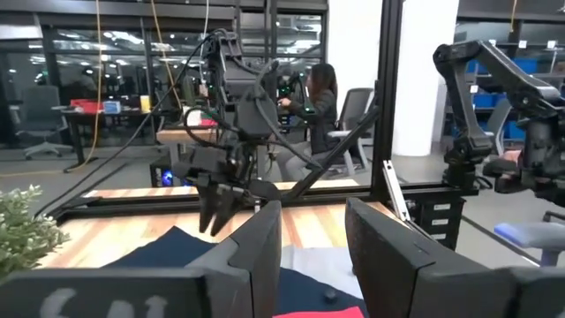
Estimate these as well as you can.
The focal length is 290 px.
the point at (375, 191) depth value ... 0.720 meters
the point at (307, 42) depth value ... 4.468 meters
the point at (278, 215) depth value ... 0.093 meters
